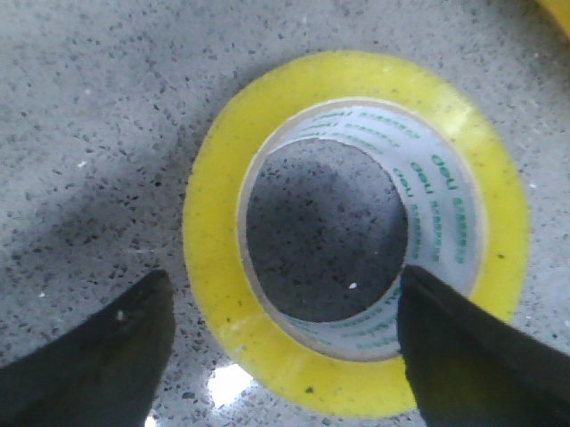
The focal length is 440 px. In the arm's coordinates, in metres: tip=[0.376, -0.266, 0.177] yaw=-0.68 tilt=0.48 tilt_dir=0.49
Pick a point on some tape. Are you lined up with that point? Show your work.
Tape: pixel (377, 104)
Going straight down, the gripper lands at: (277, 314)
Gap right in the picture ≈ 0.032 m
Gap up in the picture ≈ 0.066 m
Picture right, in the arm's axes = (cos(yaw), sin(yaw)) = (cos(-0.68), sin(-0.68)) = (0.778, -0.629)
Picture up, in the arm's axes = (-sin(yaw), cos(yaw)) = (0.629, 0.778)
Move = gap right × picture right + gap up × picture up = 0.032 × (0.778, -0.629) + 0.066 × (0.629, 0.778) = (0.066, 0.031) m
New position = tip + move = (0.376, -0.266) + (0.066, 0.031) = (0.442, -0.235) m
Distance to move = √(0.066² + 0.031²) = 0.073 m
Lined up (within 0.02 m)? 0.073 ≥ 0.02, so no
